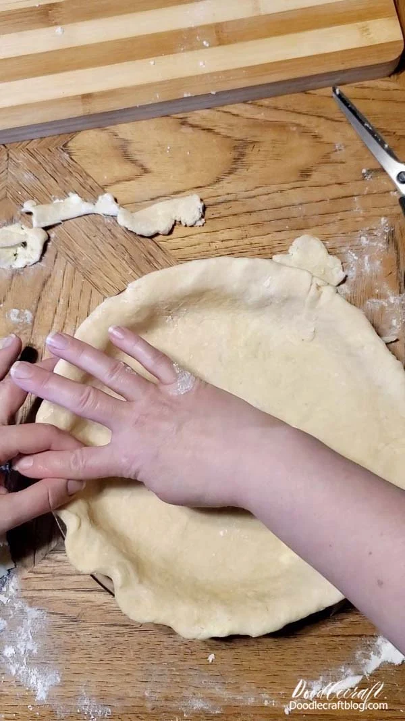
Tell me the distance between the camera and the dough scrap seen at (69,209). (in cm) A rough figure will do.
Answer: Depth: 69 centimeters.
Quick check: width of the dough scrap seen at (69,209) (cm)? A rough figure will do.
Answer: Something like 2 centimeters.
